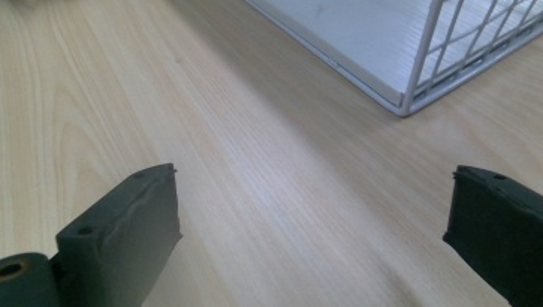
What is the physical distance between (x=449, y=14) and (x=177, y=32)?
0.20 metres

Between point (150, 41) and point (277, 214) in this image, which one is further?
point (150, 41)

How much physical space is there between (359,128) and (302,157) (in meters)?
0.04

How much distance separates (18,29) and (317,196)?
0.30 meters

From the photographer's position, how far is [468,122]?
0.570 feet

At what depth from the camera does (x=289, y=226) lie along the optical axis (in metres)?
0.14

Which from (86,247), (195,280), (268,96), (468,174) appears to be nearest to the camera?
(86,247)

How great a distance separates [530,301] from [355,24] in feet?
0.67

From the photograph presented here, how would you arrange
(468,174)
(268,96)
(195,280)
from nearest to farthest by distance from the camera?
(468,174) → (195,280) → (268,96)

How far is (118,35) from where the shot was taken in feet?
0.88

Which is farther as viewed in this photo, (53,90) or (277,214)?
(53,90)

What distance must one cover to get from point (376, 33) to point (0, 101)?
0.26 m

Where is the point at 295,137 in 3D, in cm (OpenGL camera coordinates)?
(1.3, 0.9, -17.9)

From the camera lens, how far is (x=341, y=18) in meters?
0.24

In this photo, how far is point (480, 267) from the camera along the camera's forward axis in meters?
0.08

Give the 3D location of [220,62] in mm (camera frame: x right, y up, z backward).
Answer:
(-35, 64, -230)

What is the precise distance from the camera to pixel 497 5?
0.766 ft

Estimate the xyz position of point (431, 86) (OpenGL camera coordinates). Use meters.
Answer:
(0.093, 0.039, -0.184)

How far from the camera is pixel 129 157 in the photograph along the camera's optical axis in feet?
0.60

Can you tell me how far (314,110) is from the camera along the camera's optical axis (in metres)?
0.19

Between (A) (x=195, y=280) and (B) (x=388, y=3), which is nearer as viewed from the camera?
(A) (x=195, y=280)

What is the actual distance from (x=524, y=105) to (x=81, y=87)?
277mm

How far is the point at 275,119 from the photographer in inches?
7.44
